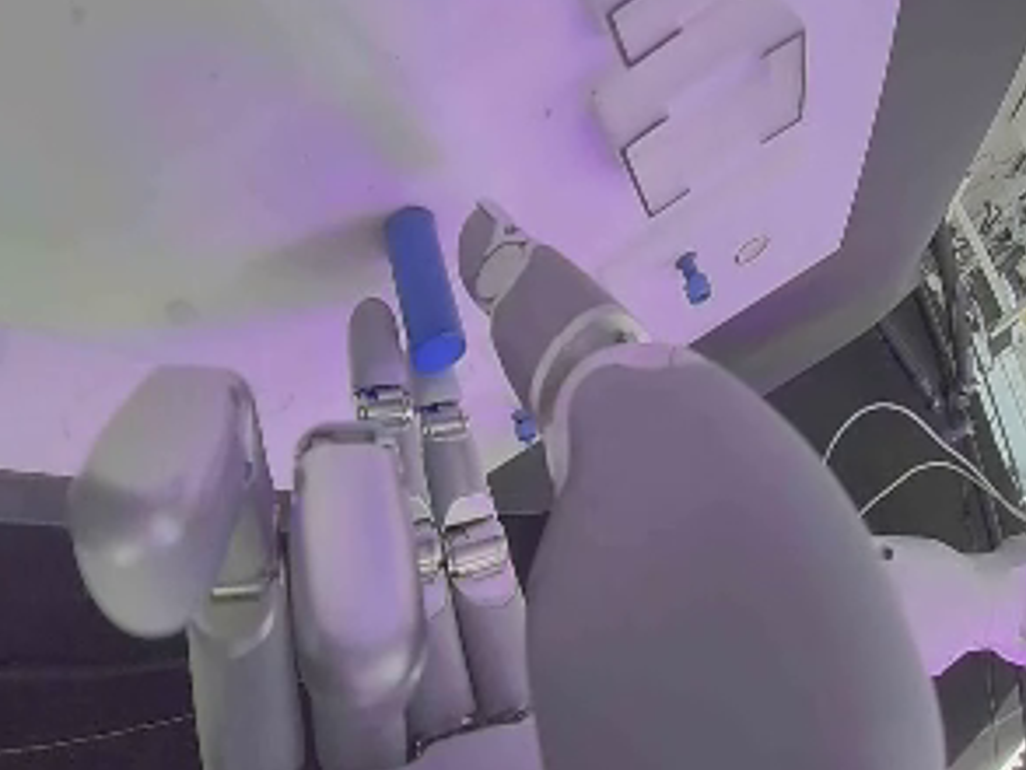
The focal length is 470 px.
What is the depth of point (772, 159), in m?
0.193
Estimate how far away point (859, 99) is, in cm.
17.8
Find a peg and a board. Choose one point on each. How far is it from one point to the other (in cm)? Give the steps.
Peg: pixel (421, 288), depth ≈ 12.8 cm
Board: pixel (194, 61), depth ≈ 7.5 cm
Difference in the image plane ≈ 5.6 cm
Depth difference = 12.8 − 7.5 = 5.3 cm
Straight-line distance = √(difference in the image plane² + depth difference²) = √(5.6² + 5.3²) = 7.7 cm
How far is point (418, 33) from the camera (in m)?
0.098
